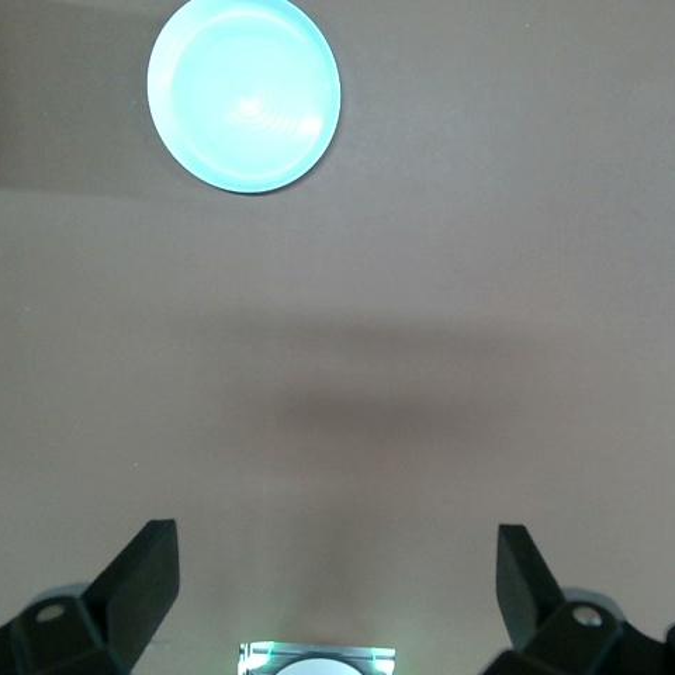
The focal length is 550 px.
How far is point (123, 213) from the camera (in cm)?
56.0
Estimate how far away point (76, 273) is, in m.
0.57
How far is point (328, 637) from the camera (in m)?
0.68
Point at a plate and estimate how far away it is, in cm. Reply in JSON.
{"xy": [242, 71], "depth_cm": 53.3}
